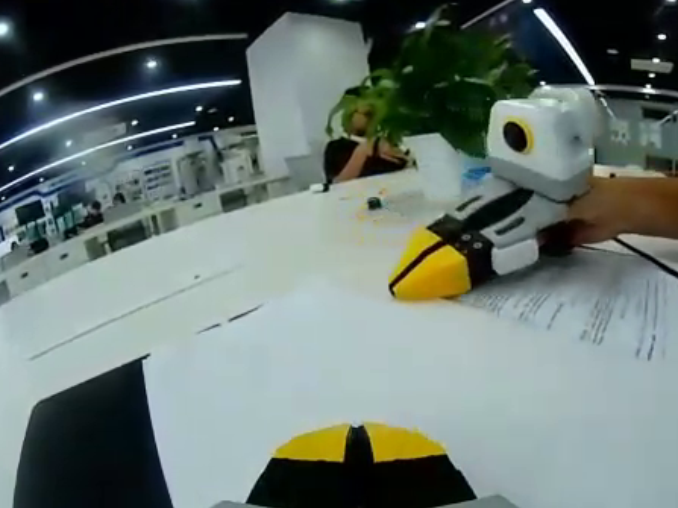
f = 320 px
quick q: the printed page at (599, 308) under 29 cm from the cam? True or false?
True
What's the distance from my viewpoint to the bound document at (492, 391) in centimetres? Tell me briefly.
About 12.4 cm.
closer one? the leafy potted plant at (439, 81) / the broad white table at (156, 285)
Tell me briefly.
the broad white table
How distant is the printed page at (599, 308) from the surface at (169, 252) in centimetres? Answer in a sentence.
My estimate is 63.5 cm.
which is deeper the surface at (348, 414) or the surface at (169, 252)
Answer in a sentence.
That's the surface at (169, 252).
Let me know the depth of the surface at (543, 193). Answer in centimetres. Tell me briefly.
Looks like 19.2 cm.
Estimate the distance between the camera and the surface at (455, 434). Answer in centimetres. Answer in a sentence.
It's roughly 10.7 cm from the lens.
